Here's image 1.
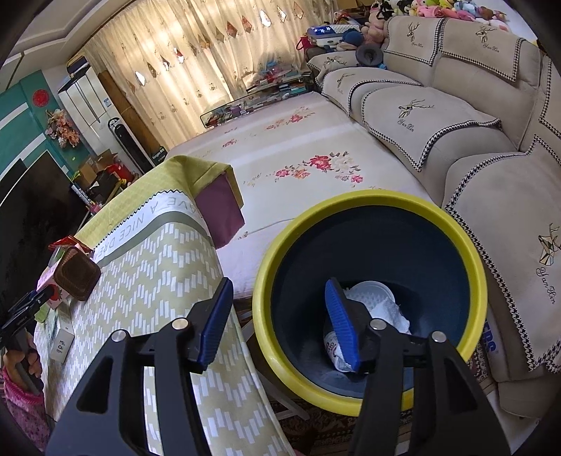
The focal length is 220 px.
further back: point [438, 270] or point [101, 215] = point [101, 215]
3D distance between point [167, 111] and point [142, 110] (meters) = 0.4
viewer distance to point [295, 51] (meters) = 1.9
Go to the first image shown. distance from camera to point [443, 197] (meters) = 0.6
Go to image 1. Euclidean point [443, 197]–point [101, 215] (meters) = 1.0
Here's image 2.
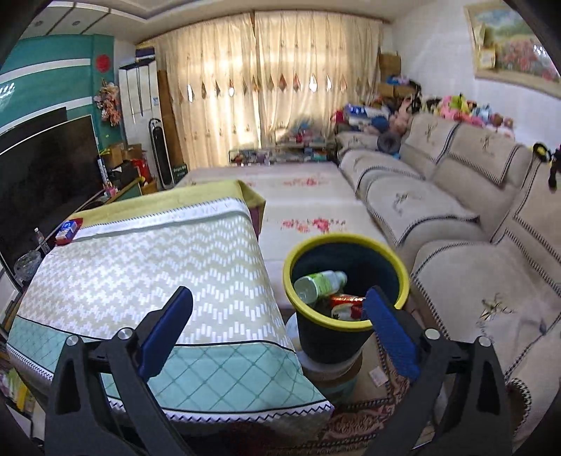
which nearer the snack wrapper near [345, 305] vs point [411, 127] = snack wrapper near [345, 305]
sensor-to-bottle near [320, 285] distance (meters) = 0.4
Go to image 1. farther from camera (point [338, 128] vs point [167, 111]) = point [167, 111]
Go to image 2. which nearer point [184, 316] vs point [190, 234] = point [184, 316]
